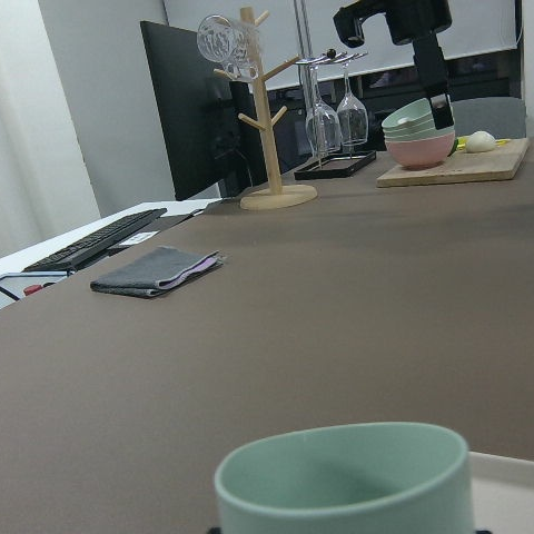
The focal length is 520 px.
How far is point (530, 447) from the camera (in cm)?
28.0
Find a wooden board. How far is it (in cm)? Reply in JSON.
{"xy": [498, 164], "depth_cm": 91.5}
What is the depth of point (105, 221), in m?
1.567
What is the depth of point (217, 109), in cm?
116.7
